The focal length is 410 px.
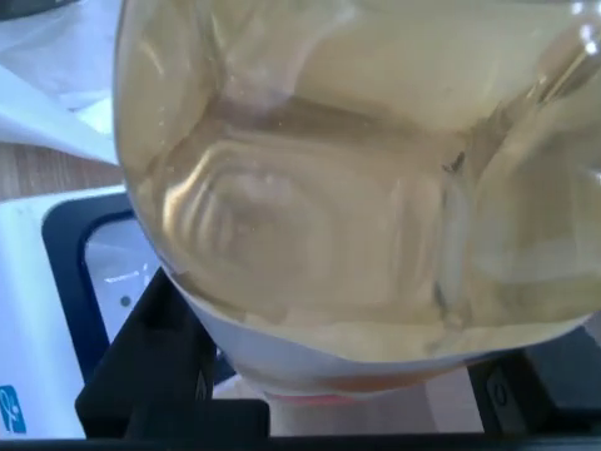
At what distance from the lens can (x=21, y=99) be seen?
0.14 meters

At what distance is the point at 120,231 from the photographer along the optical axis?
15.1 centimetres

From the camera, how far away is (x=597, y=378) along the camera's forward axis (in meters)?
0.07

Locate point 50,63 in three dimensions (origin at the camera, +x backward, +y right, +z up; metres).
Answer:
(-0.199, -0.124, 0.080)

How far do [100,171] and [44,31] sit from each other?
2.89 inches

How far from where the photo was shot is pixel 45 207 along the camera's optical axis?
0.13m

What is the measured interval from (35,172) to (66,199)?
0.07 meters

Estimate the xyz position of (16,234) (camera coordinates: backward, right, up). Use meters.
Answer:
(-0.129, -0.092, -0.003)

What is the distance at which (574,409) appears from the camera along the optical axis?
0.220 feet

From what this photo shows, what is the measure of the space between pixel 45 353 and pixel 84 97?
13.8cm

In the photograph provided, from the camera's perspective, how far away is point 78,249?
0.14 metres

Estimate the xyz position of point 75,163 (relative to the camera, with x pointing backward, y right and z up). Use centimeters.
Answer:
(-20.2, -11.2, 3.1)

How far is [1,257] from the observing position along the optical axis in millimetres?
130

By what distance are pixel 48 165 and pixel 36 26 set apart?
2.78 inches

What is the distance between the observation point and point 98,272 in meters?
0.14

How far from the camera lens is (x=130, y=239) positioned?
6.04 inches
